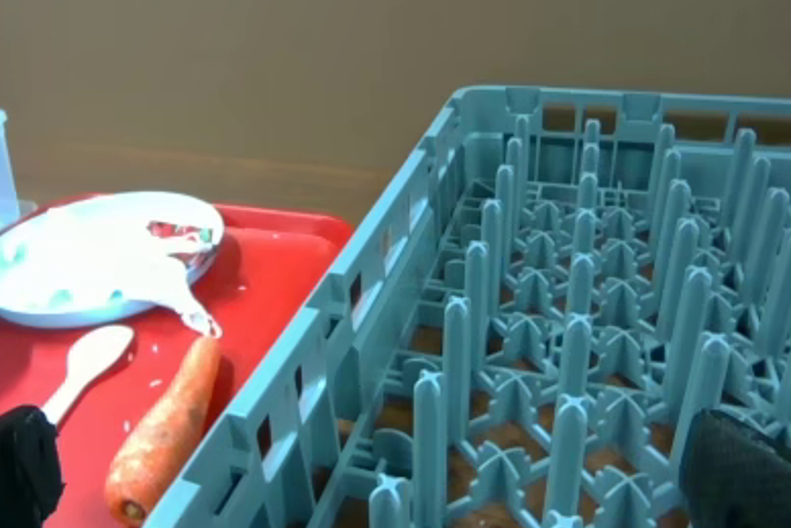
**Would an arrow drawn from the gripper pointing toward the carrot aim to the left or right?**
left

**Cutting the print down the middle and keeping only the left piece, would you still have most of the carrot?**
yes

